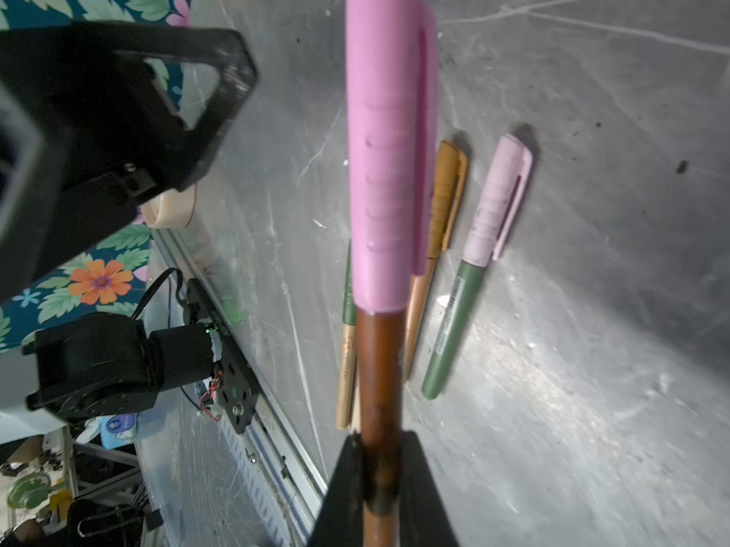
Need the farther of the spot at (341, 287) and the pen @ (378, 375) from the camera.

The spot at (341, 287) is farther.

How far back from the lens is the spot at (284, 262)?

Its depth is about 30.2 cm.

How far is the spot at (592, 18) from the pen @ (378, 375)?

Roughly 15.6 cm in a straight line.

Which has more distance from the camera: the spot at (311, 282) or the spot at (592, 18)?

The spot at (311, 282) is deeper.

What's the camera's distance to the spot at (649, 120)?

Depth: 11.6 cm.

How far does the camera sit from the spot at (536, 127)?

About 14.4 cm from the camera.

